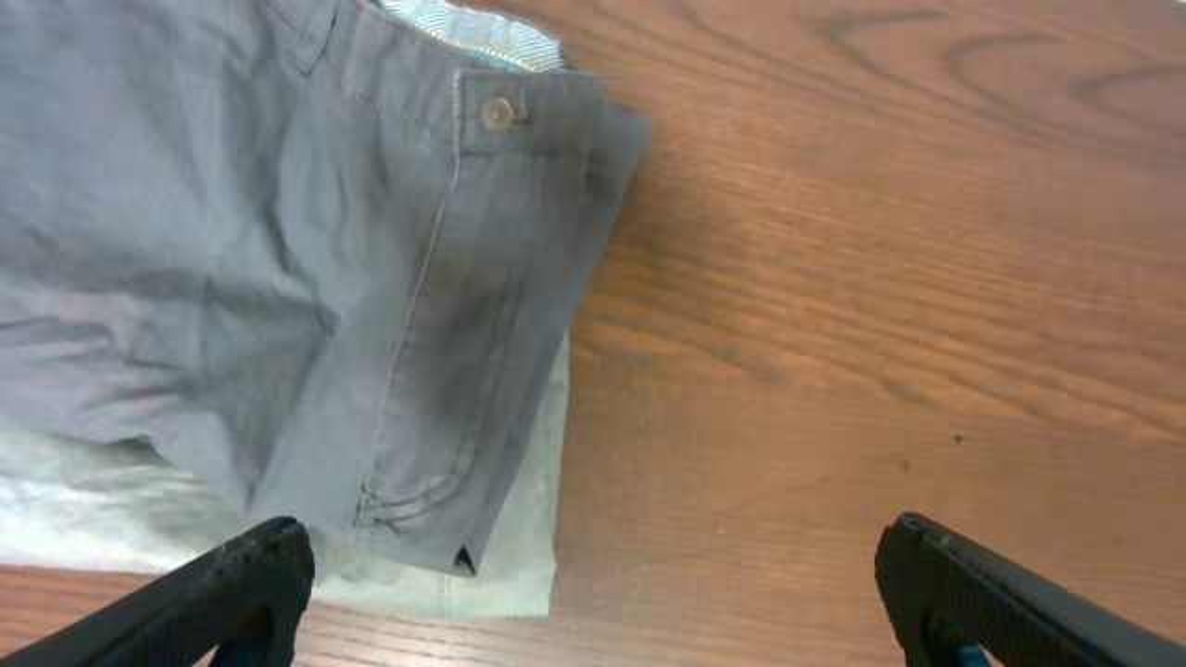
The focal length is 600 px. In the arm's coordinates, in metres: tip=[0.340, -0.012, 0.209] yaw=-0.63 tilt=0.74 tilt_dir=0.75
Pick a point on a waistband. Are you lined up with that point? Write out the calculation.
Waistband: at (430, 82)
Spot straight below the gripper: (523, 514)
Error right in the image ≈ -0.051 m
Error up in the image ≈ 0.184 m
Image right, in the arm's axes = (cos(yaw), sin(yaw)) = (cos(-0.63), sin(-0.63)) = (0.808, -0.589)
Image up, in the arm's axes = (-sin(yaw), cos(yaw)) = (0.589, 0.808)
Move = error right * image right + error up * image up = -0.051 * (0.808, -0.589) + 0.184 * (0.589, 0.808) = (0.067, 0.179) m
New position = tip + move = (0.340, -0.012) + (0.067, 0.179) = (0.407, 0.167) m
Distance to move = sqrt(0.067^2 + 0.179^2) = 0.191 m
Lined up (within 0.02 m)? 0.191 >= 0.02, so no
